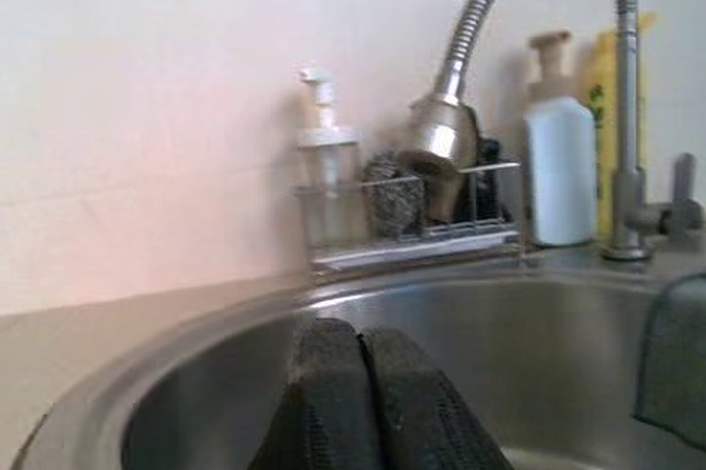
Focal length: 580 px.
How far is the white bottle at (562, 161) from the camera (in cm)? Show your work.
Real size ≈ 18.2 cm
Opposite edges: (553, 34), (569, 244)
Size in pixels = √((569 - 553)² + (244 - 34)²) = 211 px
Depth = focal length × real size / size in pixels = 580 × 18.2 / 211 = 50.0 cm
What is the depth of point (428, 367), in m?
0.080
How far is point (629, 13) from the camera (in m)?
0.424
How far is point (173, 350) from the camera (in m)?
0.401
